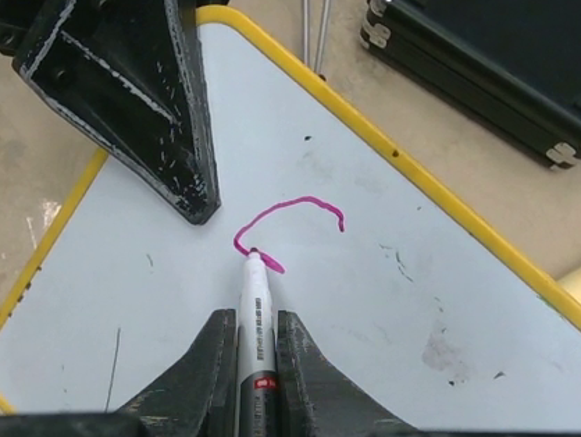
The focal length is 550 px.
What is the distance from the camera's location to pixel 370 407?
3.23 inches

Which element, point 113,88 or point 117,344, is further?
point 117,344

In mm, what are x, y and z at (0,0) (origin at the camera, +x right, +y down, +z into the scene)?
(-94, -71, 177)

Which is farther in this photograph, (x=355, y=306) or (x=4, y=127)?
(x=4, y=127)

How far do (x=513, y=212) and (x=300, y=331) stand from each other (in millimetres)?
373

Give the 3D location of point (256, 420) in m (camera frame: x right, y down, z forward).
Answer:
(-0.007, 0.039, 0.103)

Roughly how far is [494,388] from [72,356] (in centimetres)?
16.8

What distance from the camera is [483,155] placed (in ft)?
1.513

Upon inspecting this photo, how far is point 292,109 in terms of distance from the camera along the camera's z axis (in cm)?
18.7

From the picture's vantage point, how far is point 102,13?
19.1cm

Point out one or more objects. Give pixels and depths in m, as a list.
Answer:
- board [392,291]: 0.185 m
- marker [256,388]: 0.113 m

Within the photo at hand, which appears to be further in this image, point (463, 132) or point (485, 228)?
point (463, 132)

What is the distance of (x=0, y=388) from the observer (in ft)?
0.797

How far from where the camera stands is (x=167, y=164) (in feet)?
0.643

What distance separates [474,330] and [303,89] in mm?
97

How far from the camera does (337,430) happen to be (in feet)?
0.231

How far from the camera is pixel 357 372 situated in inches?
7.52

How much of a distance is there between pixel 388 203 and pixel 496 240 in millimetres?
35
